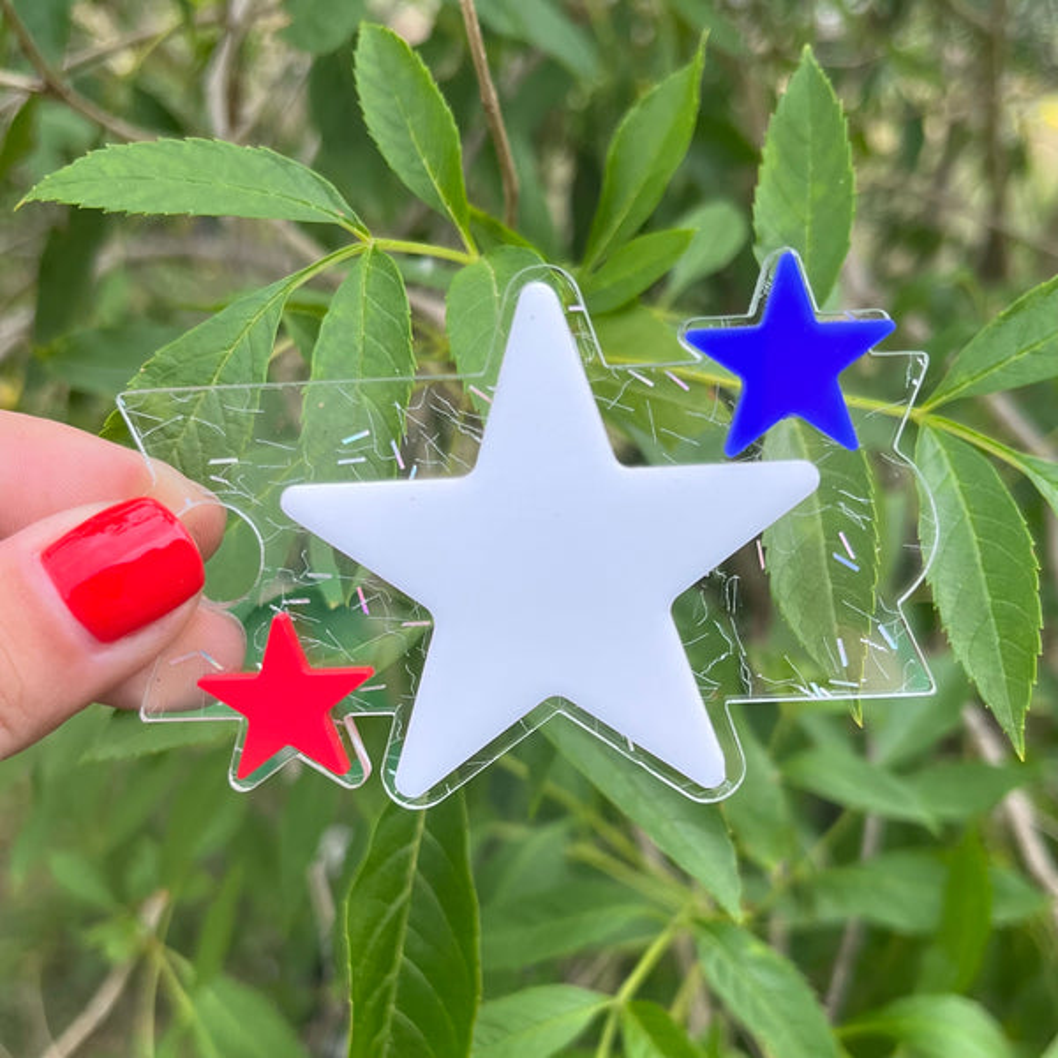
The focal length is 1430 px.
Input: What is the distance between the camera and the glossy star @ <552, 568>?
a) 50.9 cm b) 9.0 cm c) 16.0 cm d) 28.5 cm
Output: c
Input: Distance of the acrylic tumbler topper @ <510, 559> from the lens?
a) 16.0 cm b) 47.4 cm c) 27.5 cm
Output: a
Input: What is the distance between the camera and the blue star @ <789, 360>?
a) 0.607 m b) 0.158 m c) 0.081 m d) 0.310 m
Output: b
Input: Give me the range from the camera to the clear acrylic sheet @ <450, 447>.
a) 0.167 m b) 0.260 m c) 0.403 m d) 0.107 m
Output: a
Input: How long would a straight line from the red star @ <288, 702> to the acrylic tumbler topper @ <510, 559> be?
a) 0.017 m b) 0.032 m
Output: b
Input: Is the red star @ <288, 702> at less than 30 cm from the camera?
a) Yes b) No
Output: a
